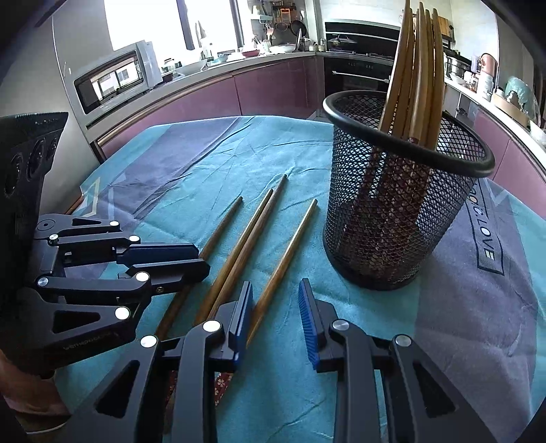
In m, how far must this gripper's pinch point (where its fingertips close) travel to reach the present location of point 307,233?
0.051

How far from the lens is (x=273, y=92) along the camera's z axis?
118.1 centimetres

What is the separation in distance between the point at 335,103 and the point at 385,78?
2.165 m

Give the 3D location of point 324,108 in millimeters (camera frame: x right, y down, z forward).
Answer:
(22, -56, 77)

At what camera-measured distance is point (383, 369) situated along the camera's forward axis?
6.3 cm

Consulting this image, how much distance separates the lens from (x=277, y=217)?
0.547 feet

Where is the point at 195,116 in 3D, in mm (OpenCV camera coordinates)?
(-320, -485, 709)

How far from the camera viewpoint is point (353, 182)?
0.085m

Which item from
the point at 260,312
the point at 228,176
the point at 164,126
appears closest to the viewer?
the point at 260,312

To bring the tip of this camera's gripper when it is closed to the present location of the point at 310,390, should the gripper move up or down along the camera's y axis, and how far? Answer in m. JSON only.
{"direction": "down", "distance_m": 0.045}

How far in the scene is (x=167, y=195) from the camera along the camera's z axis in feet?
0.673

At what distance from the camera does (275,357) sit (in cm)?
10.1

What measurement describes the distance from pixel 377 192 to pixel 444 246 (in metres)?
0.111

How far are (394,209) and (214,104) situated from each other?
0.955 metres

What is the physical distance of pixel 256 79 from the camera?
0.964 meters

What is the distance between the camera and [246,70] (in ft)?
2.809

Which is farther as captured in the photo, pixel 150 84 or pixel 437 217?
pixel 150 84

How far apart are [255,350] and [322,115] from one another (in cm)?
243.5

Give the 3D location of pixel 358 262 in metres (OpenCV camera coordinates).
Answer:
(0.048, 0.015, 0.112)

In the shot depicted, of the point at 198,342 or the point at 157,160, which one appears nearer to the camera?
the point at 198,342

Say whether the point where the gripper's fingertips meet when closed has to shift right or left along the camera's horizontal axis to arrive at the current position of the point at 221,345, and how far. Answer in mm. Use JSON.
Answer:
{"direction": "left", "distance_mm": 21}

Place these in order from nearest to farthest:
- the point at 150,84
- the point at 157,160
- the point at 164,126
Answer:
the point at 157,160, the point at 164,126, the point at 150,84

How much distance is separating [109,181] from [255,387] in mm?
364

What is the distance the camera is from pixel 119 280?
8.2 cm

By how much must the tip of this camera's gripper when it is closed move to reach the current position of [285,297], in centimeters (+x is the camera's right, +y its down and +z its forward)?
(0.6, 0.1, -0.5)

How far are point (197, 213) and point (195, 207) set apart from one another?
0.033 ft

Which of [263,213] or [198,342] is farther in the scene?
[263,213]
